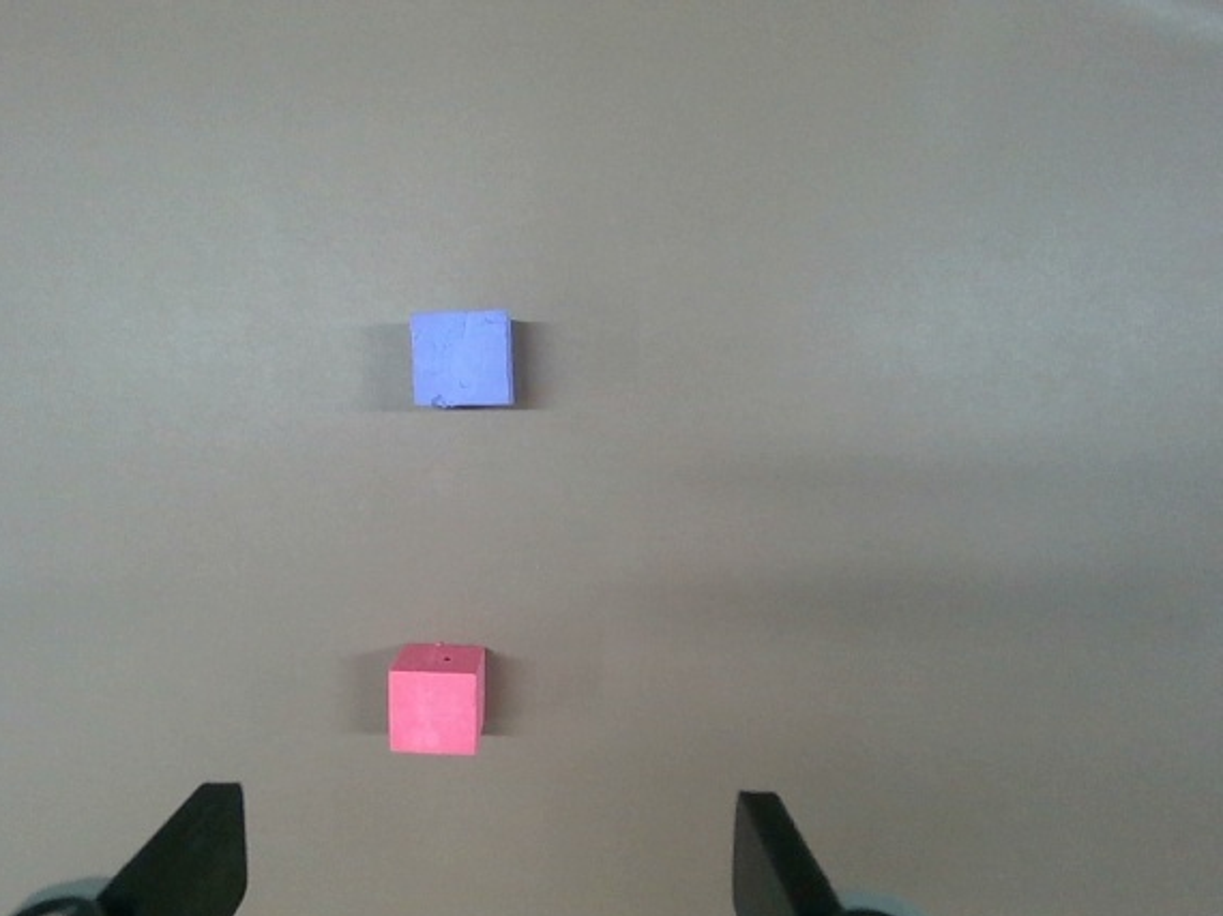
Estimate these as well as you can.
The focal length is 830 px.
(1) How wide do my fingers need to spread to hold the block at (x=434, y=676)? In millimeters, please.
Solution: 65 millimeters
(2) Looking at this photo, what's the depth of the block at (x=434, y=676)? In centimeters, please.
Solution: 56.3 centimeters
